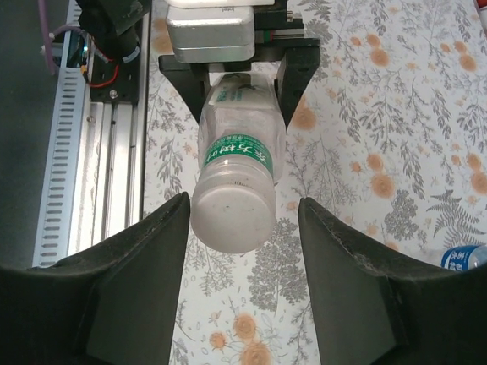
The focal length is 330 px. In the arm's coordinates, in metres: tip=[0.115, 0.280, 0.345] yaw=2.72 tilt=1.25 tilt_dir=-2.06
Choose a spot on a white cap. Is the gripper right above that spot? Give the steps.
White cap: pixel (233, 204)
Where the gripper would land: (243, 203)
Gap right in the picture ≈ -0.004 m
Gap up in the picture ≈ -0.001 m
Picture right, in the arm's axes = (cos(yaw), sin(yaw)) = (cos(2.72), sin(2.72)) = (-0.912, 0.409)
Picture up, in the arm's axes = (-sin(yaw), cos(yaw)) = (-0.409, -0.912)
Move = gap right × picture right + gap up × picture up = -0.004 × (-0.912, 0.409) + (-0.001) × (-0.409, -0.912) = (0.004, -0.001) m
Goal = tip + move = (0.115, 0.280) + (0.004, -0.001) = (0.119, 0.279) m
Distance to move = √(0.004² + (-0.001)²) = 0.004 m
Lined up (within 0.02 m)? 0.004 < 0.02, so yes
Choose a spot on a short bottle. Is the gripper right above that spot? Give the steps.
Short bottle: pixel (241, 140)
Where the gripper would land: (243, 203)
Gap right in the picture ≈ 0.004 m
Gap up in the picture ≈ 0.043 m
Picture right, in the arm's axes = (cos(yaw), sin(yaw)) = (cos(2.72), sin(2.72)) = (-0.912, 0.409)
Picture up, in the arm's axes = (-sin(yaw), cos(yaw)) = (-0.409, -0.912)
Move = gap right × picture right + gap up × picture up = 0.004 × (-0.912, 0.409) + 0.043 × (-0.409, -0.912) = (-0.021, -0.038) m
Goal = tip + move = (0.115, 0.280) + (-0.021, -0.038) = (0.094, 0.242) m
Distance to move = √((-0.021)² + (-0.038)²) = 0.043 m
Lined up (within 0.02 m)? 0.043 ≥ 0.02, so no
